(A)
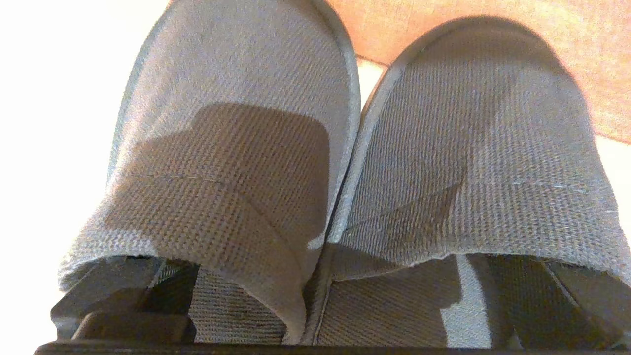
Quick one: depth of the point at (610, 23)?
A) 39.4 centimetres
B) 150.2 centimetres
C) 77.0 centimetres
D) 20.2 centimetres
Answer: D) 20.2 centimetres
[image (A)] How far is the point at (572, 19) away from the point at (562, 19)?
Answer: 0.6 centimetres
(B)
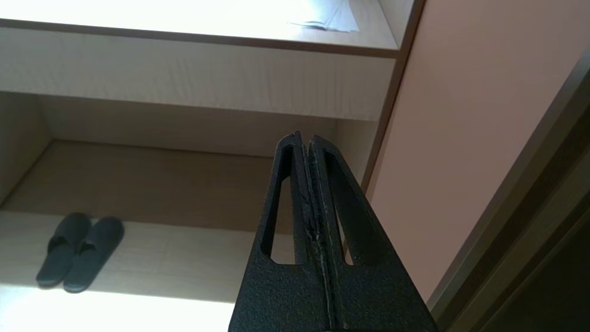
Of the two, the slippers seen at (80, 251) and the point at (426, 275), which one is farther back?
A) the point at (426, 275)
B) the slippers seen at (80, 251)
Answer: B) the slippers seen at (80, 251)
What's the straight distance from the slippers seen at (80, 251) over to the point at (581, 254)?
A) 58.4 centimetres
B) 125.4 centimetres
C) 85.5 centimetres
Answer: B) 125.4 centimetres
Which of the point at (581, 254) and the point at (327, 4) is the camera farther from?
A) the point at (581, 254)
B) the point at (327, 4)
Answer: B) the point at (327, 4)
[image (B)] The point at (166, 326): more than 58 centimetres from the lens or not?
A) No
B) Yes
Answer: B) Yes
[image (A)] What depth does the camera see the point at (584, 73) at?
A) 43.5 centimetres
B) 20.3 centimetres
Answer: B) 20.3 centimetres
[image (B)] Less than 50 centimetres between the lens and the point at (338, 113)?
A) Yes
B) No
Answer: B) No
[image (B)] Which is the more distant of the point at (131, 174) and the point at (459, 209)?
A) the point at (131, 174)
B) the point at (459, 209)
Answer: A) the point at (131, 174)
